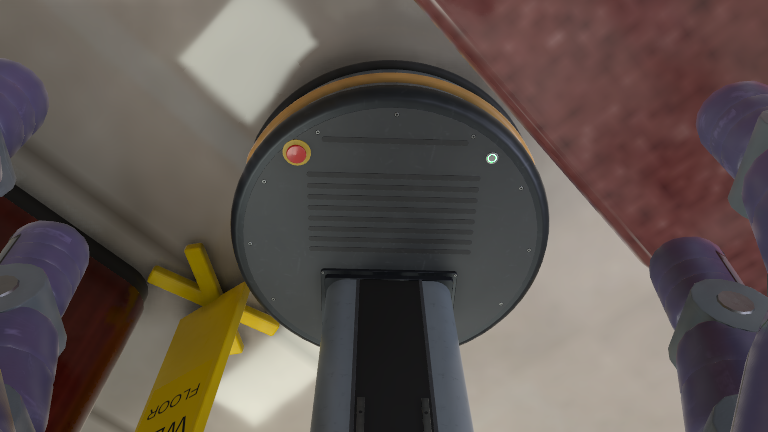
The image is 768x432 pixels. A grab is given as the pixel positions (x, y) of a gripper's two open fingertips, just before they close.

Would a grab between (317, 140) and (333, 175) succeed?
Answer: No

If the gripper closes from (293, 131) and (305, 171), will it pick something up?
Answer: Yes

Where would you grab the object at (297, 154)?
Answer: [[280, 147], [312, 157]]

